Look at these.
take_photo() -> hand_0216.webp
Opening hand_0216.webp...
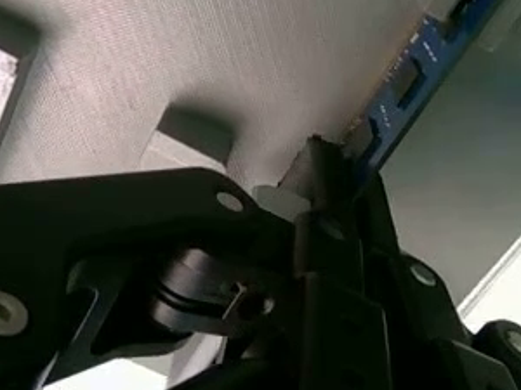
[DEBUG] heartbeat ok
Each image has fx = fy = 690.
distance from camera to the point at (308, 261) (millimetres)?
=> Somewhere near 109mm.
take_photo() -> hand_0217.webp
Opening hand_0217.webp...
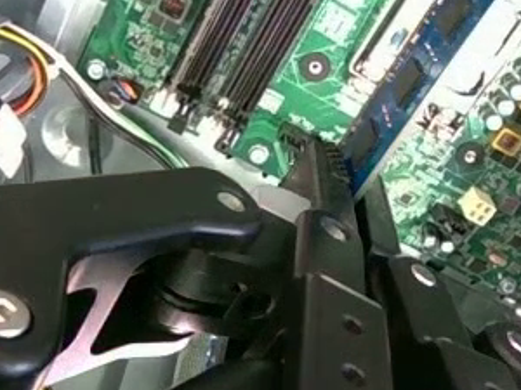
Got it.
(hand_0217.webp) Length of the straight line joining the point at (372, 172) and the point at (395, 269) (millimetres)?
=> That's roughly 33mm.
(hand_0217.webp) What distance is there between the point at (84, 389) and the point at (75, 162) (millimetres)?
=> ~98mm
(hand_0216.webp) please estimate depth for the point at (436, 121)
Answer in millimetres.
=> About 154mm.
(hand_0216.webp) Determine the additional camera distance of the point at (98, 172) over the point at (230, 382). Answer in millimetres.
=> Around 81mm, I think.
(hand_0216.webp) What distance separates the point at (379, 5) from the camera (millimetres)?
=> About 143mm from the camera.
